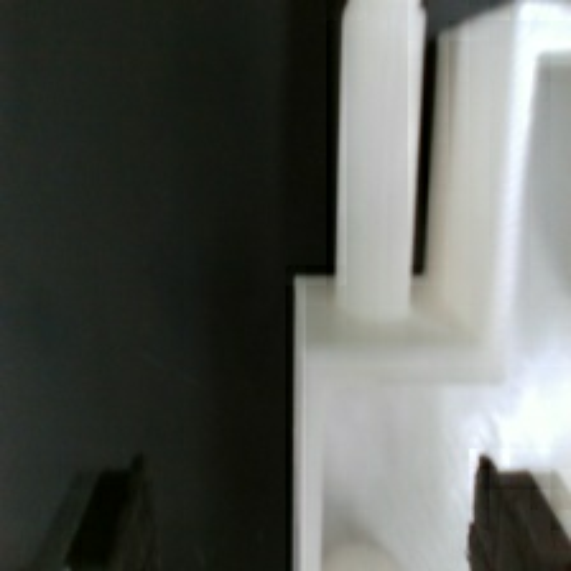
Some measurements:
1. what is distance of the surface at <263, 62> to the camera
Give it in cm. Leave out the unit.
9.2
2. Distance of the surface at <42, 251> from the lens (cm)? Leave out the unit.
9.7
3. How far away does the surface at <523, 228> sit from the point where this was shot (cm)? Leave out the unit.
10.2
4. For this image, is the surface at <544, 172> less than 20 centimetres away from the camera?
Yes
5. Is the separation between the surface at <327, 240> and the camera under 20 centimetres?
Yes
6. depth from camera for the surface at <462, 149>
Give it in cm. Leave out the unit.
9.8
